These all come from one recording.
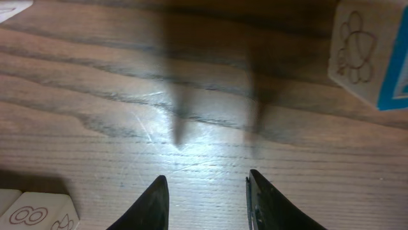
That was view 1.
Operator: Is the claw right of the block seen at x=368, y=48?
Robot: No.
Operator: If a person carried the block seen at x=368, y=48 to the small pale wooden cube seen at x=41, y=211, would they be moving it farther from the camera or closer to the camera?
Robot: Farther.
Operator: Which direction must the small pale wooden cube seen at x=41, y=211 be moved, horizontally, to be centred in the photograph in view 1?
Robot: Right.
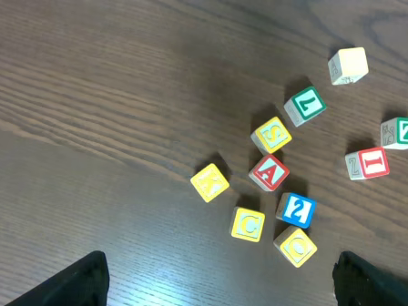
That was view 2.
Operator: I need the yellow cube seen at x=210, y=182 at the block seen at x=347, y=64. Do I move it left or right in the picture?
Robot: Right.
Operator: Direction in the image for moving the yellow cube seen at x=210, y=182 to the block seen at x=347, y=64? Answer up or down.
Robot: Up.
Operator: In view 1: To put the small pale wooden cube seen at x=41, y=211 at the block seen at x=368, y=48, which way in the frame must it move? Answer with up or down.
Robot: Up.
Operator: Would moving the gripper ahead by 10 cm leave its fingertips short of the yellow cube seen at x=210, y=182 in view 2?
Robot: Yes.
